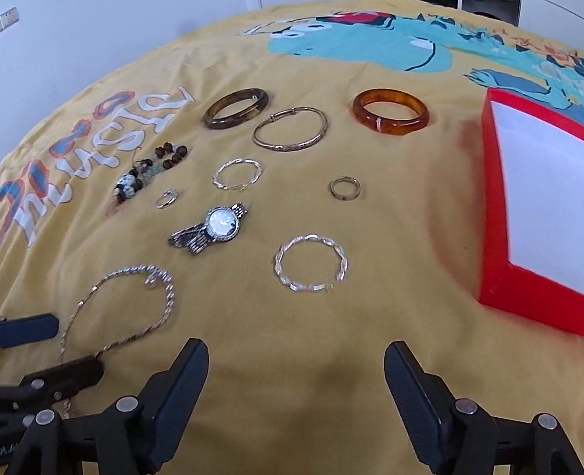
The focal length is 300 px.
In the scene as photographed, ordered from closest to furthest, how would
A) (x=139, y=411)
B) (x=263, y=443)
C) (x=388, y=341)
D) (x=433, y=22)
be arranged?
(x=139, y=411)
(x=263, y=443)
(x=388, y=341)
(x=433, y=22)

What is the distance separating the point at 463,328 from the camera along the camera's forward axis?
131 mm

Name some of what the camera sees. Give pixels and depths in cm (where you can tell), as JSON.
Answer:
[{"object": "thin gold bangle", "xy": [290, 129]}, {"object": "yellow printed bedspread", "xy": [314, 422], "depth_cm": 11.4}, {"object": "watch", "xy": [216, 225], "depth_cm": 19.4}, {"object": "amber bangle", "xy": [391, 110]}, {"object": "beaded bracelet", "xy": [152, 168]}, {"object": "dark brown bangle", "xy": [236, 109]}]

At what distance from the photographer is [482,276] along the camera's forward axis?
144mm

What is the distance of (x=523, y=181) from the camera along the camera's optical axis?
188 mm

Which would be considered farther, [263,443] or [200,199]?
[200,199]

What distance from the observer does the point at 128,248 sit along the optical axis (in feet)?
0.635

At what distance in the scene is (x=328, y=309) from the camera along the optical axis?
14.9cm

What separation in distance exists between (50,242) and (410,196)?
0.291 m

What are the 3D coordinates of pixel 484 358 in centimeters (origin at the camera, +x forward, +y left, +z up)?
(11.8, -9.4, -5.7)

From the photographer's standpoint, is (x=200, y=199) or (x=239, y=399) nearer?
(x=239, y=399)

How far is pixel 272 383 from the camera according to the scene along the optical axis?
0.127 metres

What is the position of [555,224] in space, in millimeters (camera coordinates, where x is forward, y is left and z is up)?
(160, -192, 15)

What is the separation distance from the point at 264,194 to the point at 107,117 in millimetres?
329

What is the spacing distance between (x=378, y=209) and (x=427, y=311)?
0.076 meters

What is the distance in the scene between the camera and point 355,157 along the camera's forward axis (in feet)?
0.749

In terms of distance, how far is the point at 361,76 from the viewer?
1.047 ft

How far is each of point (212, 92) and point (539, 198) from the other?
372 mm
